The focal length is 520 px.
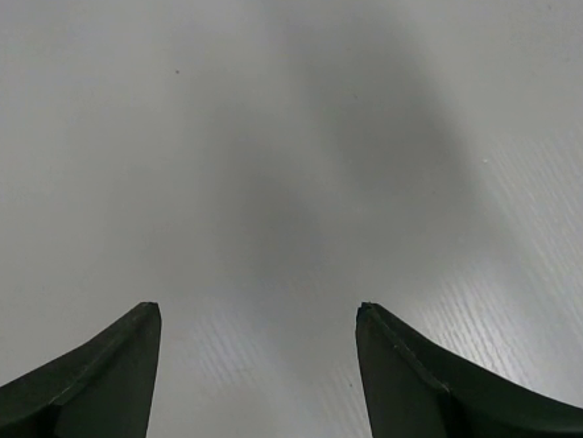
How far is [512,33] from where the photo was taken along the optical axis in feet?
0.860

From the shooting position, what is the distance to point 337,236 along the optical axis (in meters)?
0.284

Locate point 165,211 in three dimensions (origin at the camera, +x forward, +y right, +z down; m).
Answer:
(0.302, -0.074, -0.004)

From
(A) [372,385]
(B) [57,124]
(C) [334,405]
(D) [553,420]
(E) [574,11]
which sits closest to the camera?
(D) [553,420]

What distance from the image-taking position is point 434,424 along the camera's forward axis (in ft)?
0.272

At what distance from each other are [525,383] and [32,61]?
338mm

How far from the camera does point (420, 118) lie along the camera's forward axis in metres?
0.273

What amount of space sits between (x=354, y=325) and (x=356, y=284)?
0.023 m

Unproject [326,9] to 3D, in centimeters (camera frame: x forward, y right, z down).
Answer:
(27.9, 1.8, -11.0)

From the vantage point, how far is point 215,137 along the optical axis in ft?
0.966

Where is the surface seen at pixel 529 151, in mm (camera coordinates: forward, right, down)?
(263, 118, -33)

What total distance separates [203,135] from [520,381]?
215mm

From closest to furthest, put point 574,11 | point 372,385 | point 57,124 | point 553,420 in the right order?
point 553,420, point 372,385, point 574,11, point 57,124

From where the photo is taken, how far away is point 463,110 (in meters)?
0.268

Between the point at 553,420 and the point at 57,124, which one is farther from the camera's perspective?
the point at 57,124

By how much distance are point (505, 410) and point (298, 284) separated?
219mm

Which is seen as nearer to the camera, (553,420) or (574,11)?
(553,420)

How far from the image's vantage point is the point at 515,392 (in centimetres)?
8.4

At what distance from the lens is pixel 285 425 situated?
29.5cm

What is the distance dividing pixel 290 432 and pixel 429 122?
18.8 centimetres

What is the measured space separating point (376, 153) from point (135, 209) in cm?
14.4

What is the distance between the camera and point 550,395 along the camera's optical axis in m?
0.267
